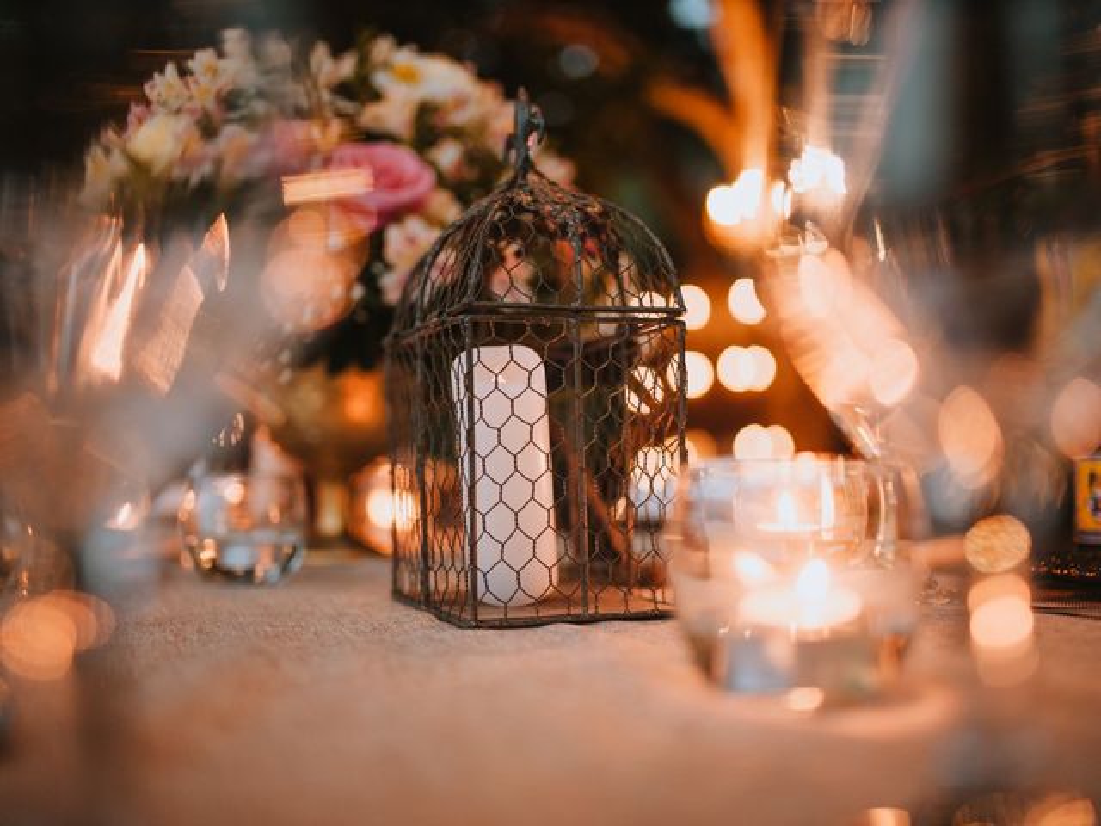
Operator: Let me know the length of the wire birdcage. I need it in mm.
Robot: 310 millimetres
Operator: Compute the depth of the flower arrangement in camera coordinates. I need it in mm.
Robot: 1080 millimetres
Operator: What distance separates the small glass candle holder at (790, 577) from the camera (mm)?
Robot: 690 millimetres
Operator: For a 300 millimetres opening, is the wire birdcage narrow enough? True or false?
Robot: true
